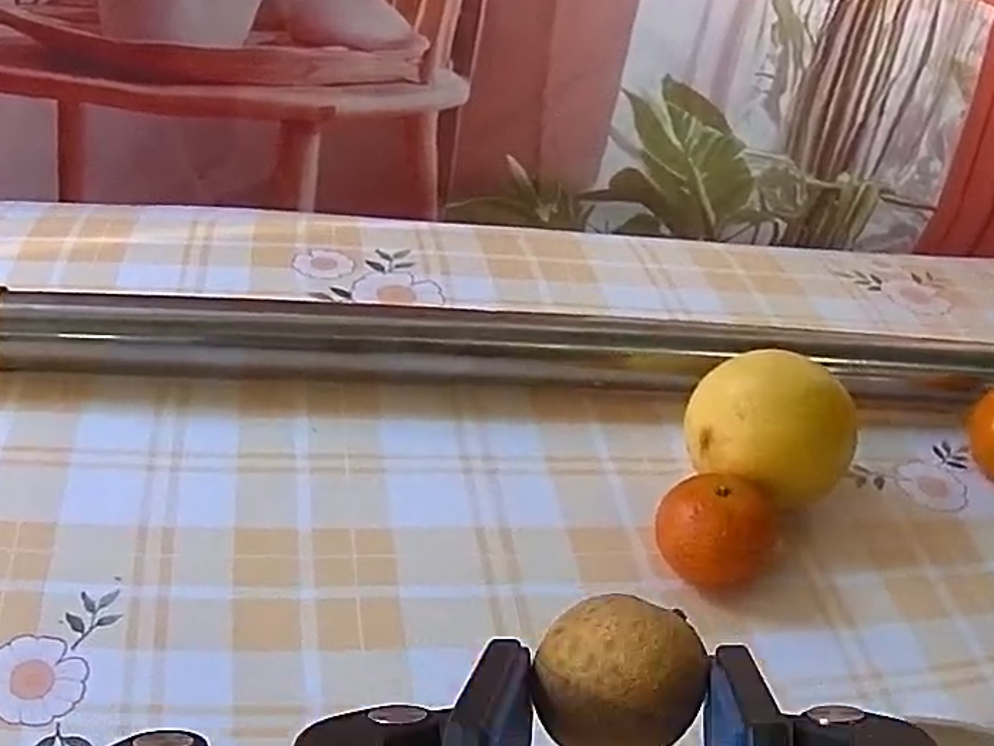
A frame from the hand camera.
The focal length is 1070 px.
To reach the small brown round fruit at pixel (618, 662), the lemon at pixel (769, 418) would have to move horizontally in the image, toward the left.
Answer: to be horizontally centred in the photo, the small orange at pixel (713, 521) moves left.
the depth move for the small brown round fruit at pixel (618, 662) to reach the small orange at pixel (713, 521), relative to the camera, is farther
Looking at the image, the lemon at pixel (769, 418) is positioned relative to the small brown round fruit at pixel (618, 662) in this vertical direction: up.
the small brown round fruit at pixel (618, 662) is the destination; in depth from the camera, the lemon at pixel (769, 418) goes closer
